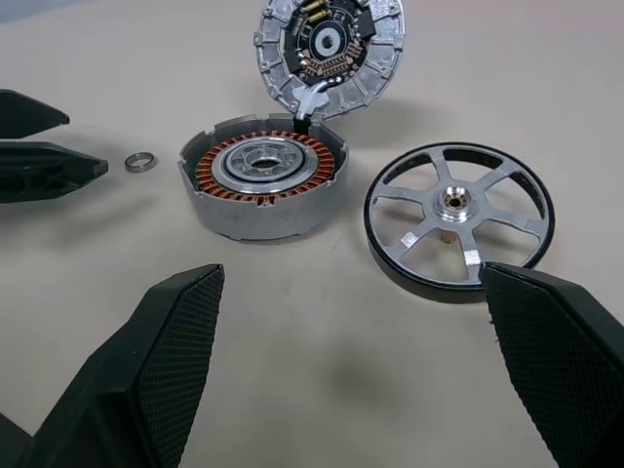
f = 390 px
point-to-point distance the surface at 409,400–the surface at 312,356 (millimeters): 39
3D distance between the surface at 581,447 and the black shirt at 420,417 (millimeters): not visible
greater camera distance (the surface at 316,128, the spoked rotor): surface at 316,128
